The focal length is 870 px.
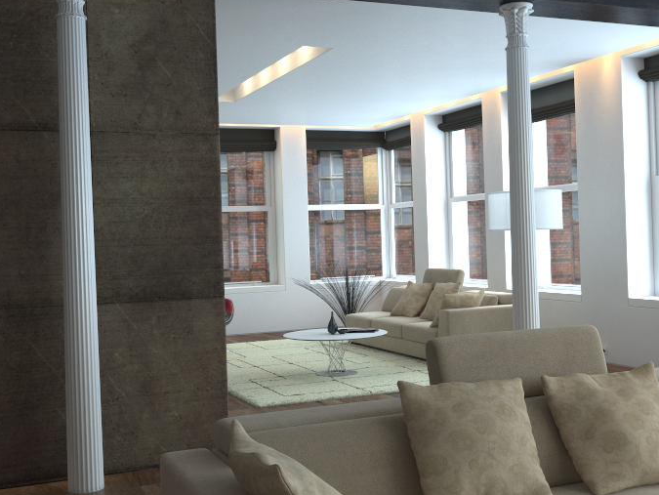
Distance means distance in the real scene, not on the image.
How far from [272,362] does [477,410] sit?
253 inches

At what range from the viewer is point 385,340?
990 cm

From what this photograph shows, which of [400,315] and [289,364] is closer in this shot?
[289,364]

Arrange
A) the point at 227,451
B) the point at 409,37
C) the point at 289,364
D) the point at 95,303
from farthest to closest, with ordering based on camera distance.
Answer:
the point at 289,364, the point at 409,37, the point at 95,303, the point at 227,451

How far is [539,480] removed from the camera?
3.02 m

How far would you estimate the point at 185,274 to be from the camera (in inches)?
207

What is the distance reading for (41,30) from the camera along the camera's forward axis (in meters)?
4.94

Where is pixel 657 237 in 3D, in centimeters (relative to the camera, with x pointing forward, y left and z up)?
(837, -318, 9)

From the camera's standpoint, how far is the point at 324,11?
20.7 feet

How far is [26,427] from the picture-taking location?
4908mm

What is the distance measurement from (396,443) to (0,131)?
3061mm

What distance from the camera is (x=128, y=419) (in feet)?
16.8

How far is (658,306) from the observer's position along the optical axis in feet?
26.1

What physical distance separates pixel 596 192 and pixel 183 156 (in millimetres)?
4947

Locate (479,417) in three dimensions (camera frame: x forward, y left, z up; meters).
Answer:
(3.03, -0.53, -0.59)

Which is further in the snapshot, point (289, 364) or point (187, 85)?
point (289, 364)

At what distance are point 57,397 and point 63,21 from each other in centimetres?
210

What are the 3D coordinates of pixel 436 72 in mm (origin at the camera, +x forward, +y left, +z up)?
(8816, -1097, 1786)

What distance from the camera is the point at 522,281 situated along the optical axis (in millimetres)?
5867

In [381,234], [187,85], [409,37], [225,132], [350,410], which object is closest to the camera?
[350,410]

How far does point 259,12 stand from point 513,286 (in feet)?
8.77

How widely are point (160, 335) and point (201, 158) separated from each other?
43.2 inches

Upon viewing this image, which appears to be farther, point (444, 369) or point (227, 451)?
point (444, 369)
